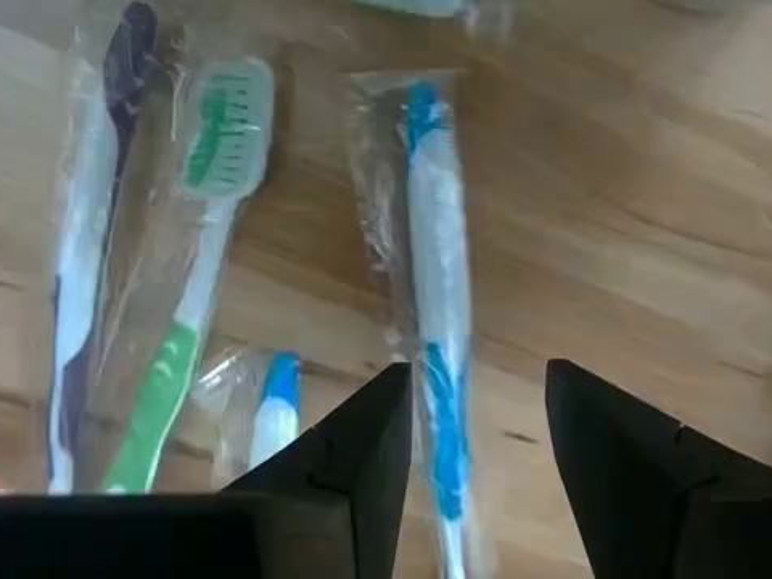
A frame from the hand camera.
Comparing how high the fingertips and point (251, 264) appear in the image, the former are lower.
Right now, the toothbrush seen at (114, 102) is 10.3 centimeters from the gripper tips.
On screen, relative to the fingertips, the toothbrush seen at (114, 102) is higher.
